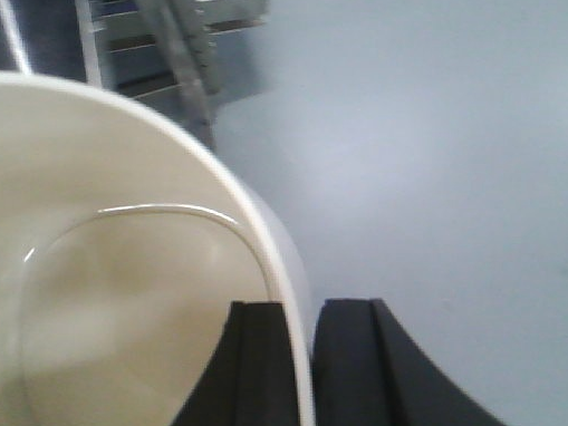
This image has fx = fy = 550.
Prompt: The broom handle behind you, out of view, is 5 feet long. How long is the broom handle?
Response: 5 feet

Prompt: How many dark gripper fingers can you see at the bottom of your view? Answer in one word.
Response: Two

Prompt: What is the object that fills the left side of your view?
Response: It is a smooth, glossy cream-white object with a curved edge, perhaps a plastic container.

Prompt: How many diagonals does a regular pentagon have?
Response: A regular pentagon has five diagonals.

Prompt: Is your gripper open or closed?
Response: Nearly closed

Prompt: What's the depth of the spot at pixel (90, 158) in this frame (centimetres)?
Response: approximately 16.0 cm

